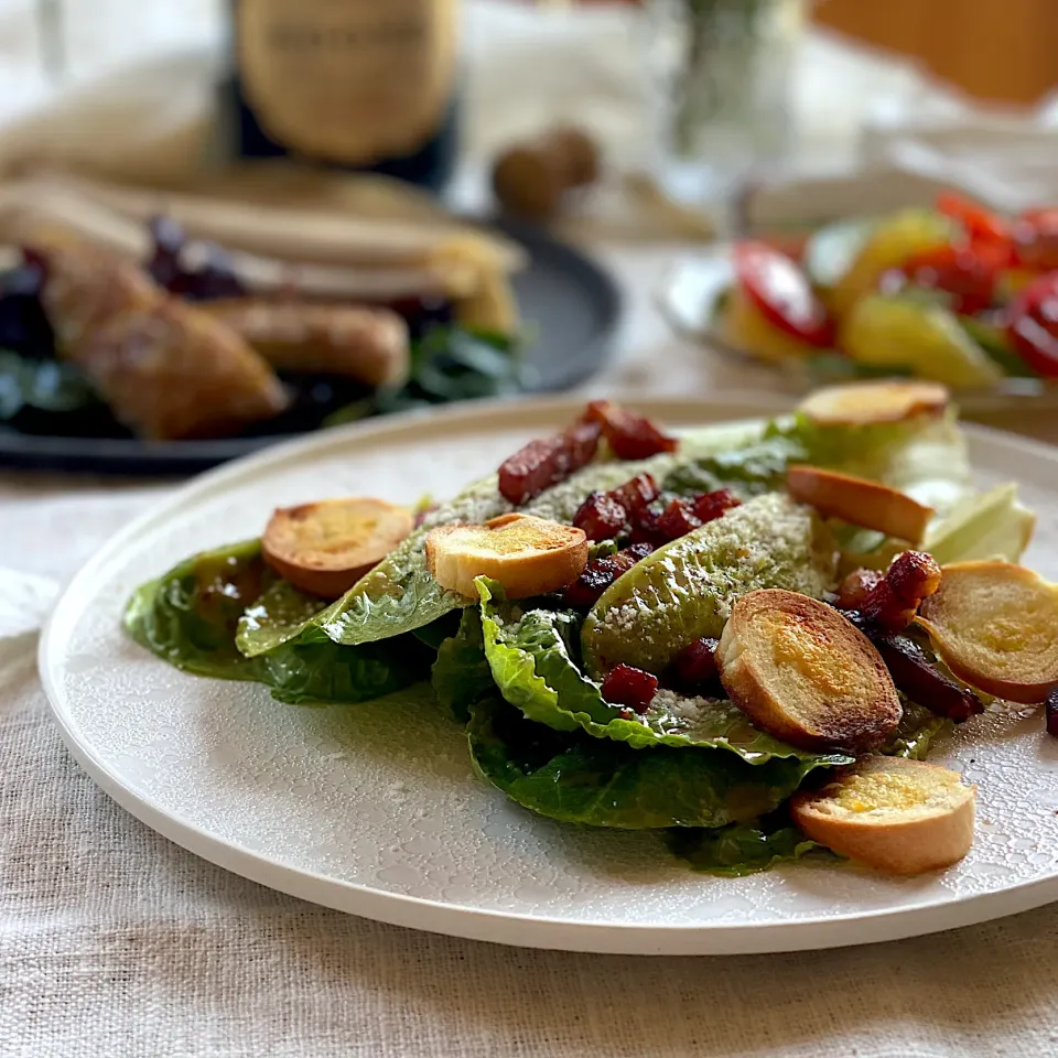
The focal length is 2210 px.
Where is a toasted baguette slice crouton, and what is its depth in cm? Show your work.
Pixel: (807, 672)
Opposite edges: (730, 619), (891, 734)
Size in the image = √((891 - 730)² + (734 - 619)²) = 198 px
True size ≈ 4.7 cm
Distance from the camera = focal length × true size / size in the image = 2210 × 4.7 / 198 = 52.5 cm
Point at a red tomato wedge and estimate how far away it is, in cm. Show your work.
Pixel: (783, 293)
Opposite edges: (737, 244), (830, 345)
Size in the image = √((830 - 737)² + (345 - 244)²) = 137 px
True size ≈ 5.0 cm
Distance from the camera = focal length × true size / size in the image = 2210 × 5.0 / 137 = 80.7 cm
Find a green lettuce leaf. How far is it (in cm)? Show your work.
Pixel: (482, 503)
Opposite edges: (248, 652), (755, 423)
Size in the image = √((755 - 248)² + (652 - 423)²) = 556 px
True size ≈ 14.0 cm
Distance from the camera = focal length × true size / size in the image = 2210 × 14.0 / 556 = 55.6 cm
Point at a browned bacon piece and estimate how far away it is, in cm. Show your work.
Pixel: (547, 462)
Opposite edges: (499, 492), (601, 429)
Size in the image = √((601 - 499)² + (492 - 429)²) = 120 px
True size ≈ 3.2 cm
Distance from the camera = focal length × true size / size in the image = 2210 × 3.2 / 120 = 58.9 cm
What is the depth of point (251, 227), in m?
0.898
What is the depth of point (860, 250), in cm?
82.6
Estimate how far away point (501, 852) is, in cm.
50.3
